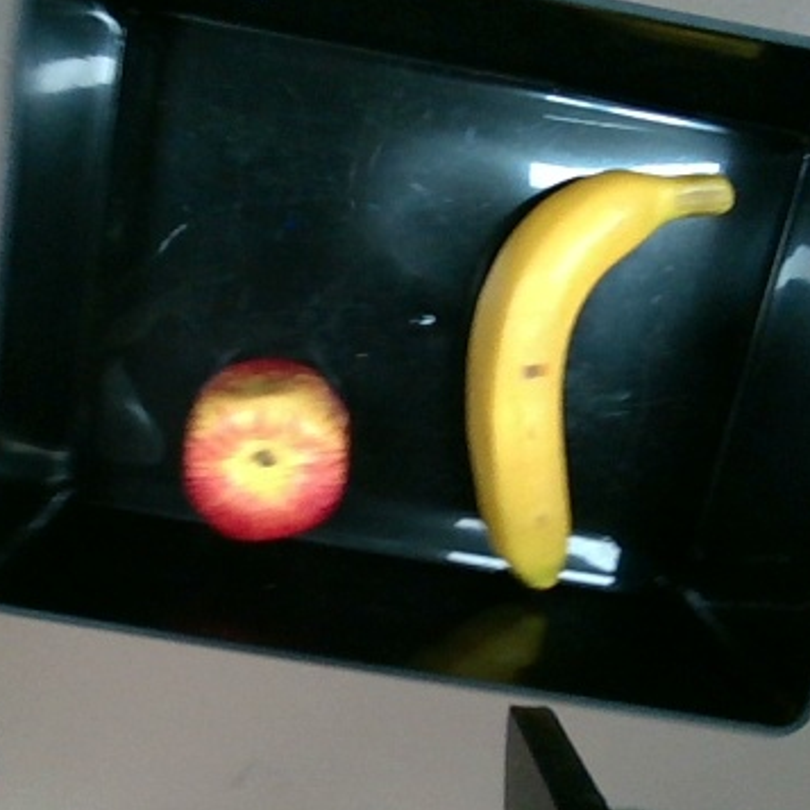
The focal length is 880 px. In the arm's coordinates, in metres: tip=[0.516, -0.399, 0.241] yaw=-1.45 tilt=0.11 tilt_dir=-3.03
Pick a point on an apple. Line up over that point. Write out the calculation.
Apple: at (266, 432)
Going straight down, the gripper lands at: (275, 488)
Error right in the picture: about -0.003 m
Error up in the picture: about 0.023 m
Picture right, in the arm's axes = (cos(yaw), sin(yaw)) = (cos(-1.45), sin(-1.45)) = (0.121, -0.993)
Picture up, in the arm's axes = (-sin(yaw), cos(yaw)) = (0.993, 0.121)
Move = error right * picture right + error up * picture up = -0.003 * (0.121, -0.993) + 0.023 * (0.993, 0.121) = (0.022, 0.006) m
Goal = tip + move = (0.516, -0.399) + (0.022, 0.006) = (0.538, -0.393) m
Distance to move = sqrt(0.022^2 + 0.006^2) = 0.023 m
Lined up before the move (within 0.02 m)? 0.023 >= 0.02, so no
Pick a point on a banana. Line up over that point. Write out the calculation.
Banana: at (595, 218)
Going straight down, the gripper lands at: (275, 488)
Error right in the picture: about 0.127 m
Error up in the picture: about 0.100 m
Picture right, in the arm's axes = (cos(yaw), sin(yaw)) = (cos(-1.45), sin(-1.45)) = (0.121, -0.993)
Picture up, in the arm's axes = (-sin(yaw), cos(yaw)) = (0.993, 0.121)
Move = error right * picture right + error up * picture up = 0.127 * (0.121, -0.993) + 0.100 * (0.993, 0.121) = (0.115, -0.114) m
Goal = tip + move = (0.516, -0.399) + (0.115, -0.114) = (0.631, -0.513) m
Distance to move = sqrt(0.115^2 + (-0.114)^2) = 0.162 m
Lined up before the move (within 0.02 m)? 0.162 >= 0.02, so no
